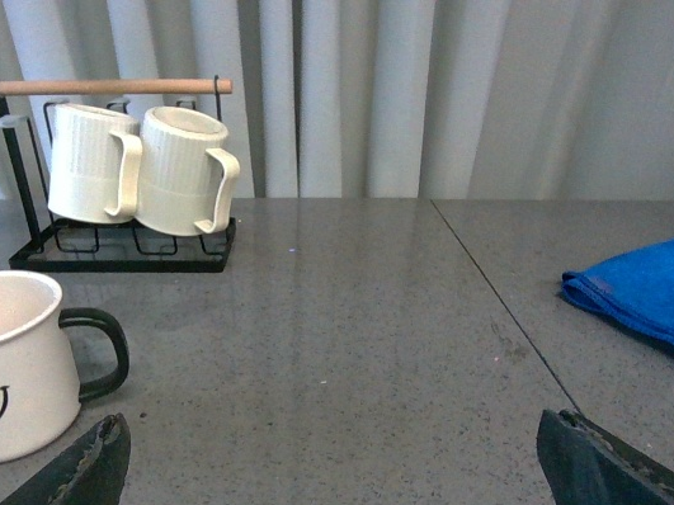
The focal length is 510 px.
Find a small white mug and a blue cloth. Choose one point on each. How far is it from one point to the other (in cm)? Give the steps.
Small white mug: pixel (97, 146), depth ≈ 44.2 cm
Blue cloth: pixel (634, 288), depth ≈ 42.4 cm
Offset across the image ≈ 47.7 cm
Depth offset = 44.2 - 42.4 = 1.8 cm
Distance = √(offset across the image² + depth offset²) = √(47.7² + 1.8²) = 47.7 cm
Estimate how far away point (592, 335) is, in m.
0.413
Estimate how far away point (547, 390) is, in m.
0.353
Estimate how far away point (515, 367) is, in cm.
37.6
